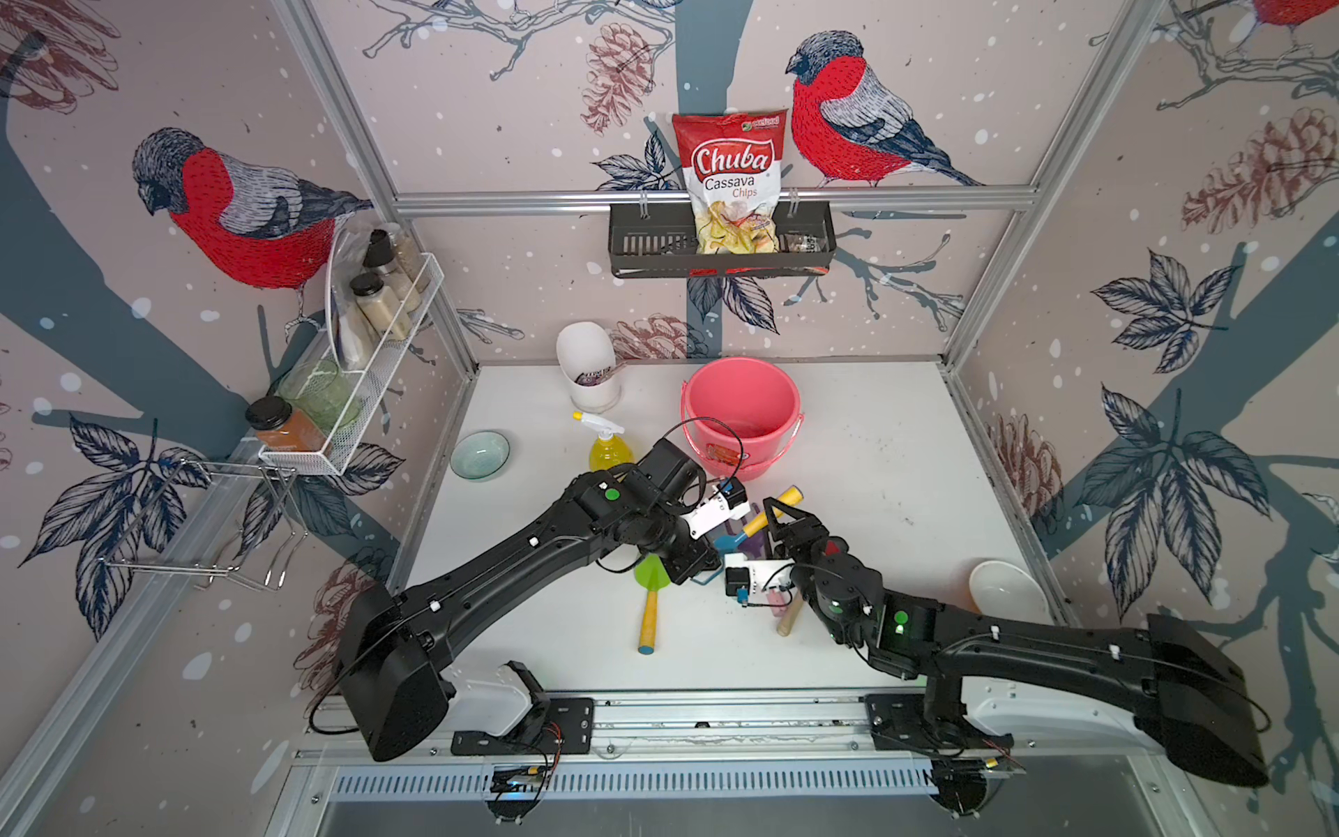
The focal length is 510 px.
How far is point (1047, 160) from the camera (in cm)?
90.1
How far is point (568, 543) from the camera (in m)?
0.494
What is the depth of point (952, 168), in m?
0.943
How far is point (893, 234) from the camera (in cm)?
105.7
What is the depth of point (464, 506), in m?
0.995
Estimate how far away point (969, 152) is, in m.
0.922
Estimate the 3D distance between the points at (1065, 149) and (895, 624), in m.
0.849
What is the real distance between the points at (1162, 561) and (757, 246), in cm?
77.6
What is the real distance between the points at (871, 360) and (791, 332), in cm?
21.6
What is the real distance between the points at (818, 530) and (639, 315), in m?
0.701
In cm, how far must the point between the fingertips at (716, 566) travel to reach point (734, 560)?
7.2
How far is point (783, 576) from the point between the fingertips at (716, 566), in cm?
10.2
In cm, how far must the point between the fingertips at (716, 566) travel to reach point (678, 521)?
13.2
